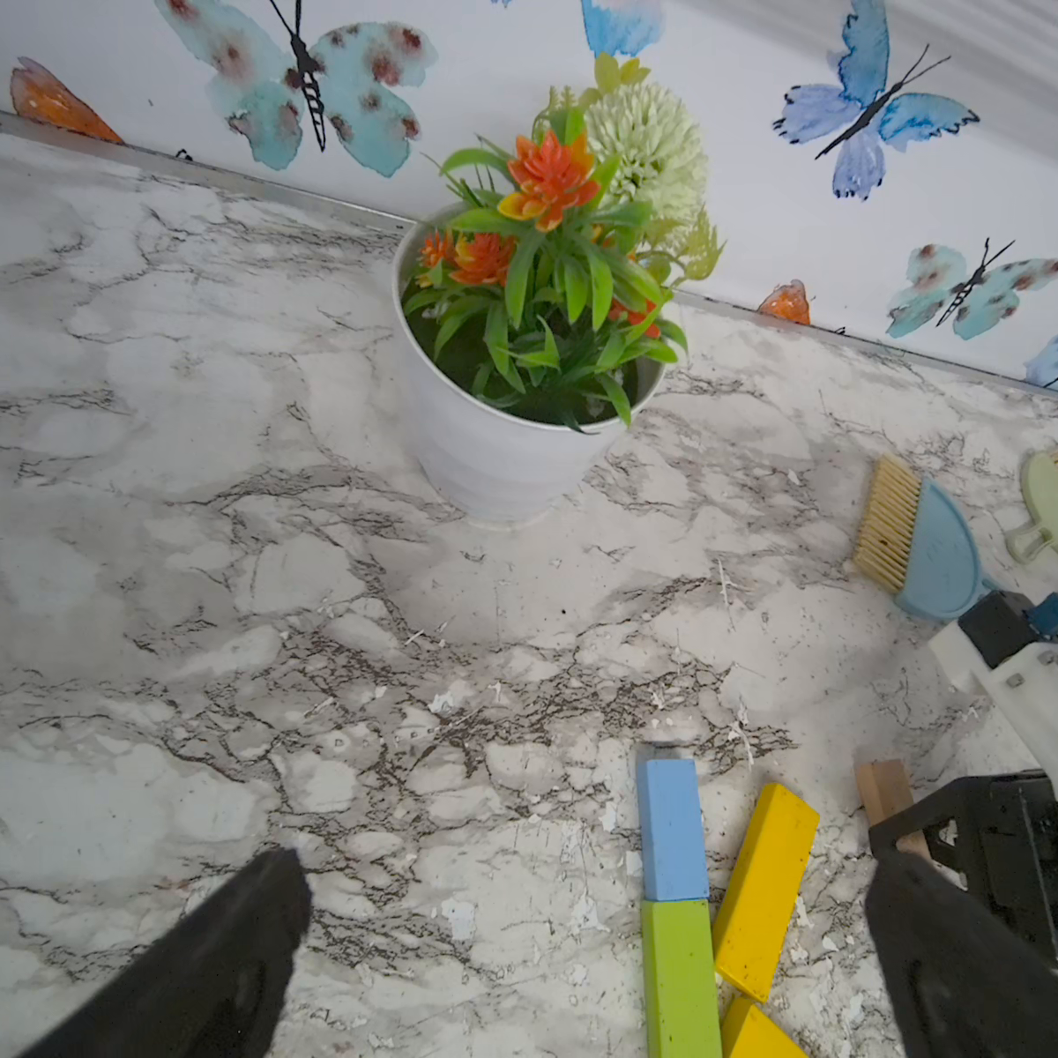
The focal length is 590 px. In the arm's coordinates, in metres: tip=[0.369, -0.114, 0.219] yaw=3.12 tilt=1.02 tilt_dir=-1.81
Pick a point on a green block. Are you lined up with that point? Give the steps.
Green block: at (683, 1026)
Spot straight below the gripper: (432, 889)
Gap right in the picture ≈ 0.114 m
Gap up in the picture ≈ -0.051 m
Picture right, in the arm's axes = (cos(yaw), sin(yaw)) = (cos(3.12), sin(3.12)) = (-1.000, 0.022)
Picture up, in the arm's axes = (-sin(yaw), cos(yaw)) = (-0.022, -1.000)
Move = gap right * picture right + gap up * picture up = 0.114 * (-1.000, 0.022) + (-0.051) * (-0.022, -1.000) = (-0.113, 0.054) m
Target = tip + move = (0.369, -0.114) + (-0.113, 0.054) = (0.256, -0.060) m
Length of the move = sqrt((-0.113)^2 + 0.054^2) = 0.125 m
Lined up (within 0.02 m)? 0.125 >= 0.02, so no
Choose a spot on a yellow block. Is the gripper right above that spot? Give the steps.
Yellow block: at (754, 916)
Spot straight below the gripper: (432, 889)
Gap right in the picture ≈ 0.154 m
Gap up in the picture ≈ -0.012 m
Picture right, in the arm's axes = (cos(yaw), sin(yaw)) = (cos(3.12), sin(3.12)) = (-1.000, 0.022)
Picture up, in the arm's axes = (-sin(yaw), cos(yaw)) = (-0.022, -1.000)
Move = gap right * picture right + gap up * picture up = 0.154 * (-1.000, 0.022) + (-0.012) * (-0.022, -1.000) = (-0.154, 0.015) m
Target = tip + move = (0.369, -0.114) + (-0.154, 0.015) = (0.215, -0.099) m
Length of the move = sqrt((-0.154)^2 + 0.015^2) = 0.155 m
Lined up (within 0.02 m)? 0.155 >= 0.02, so no
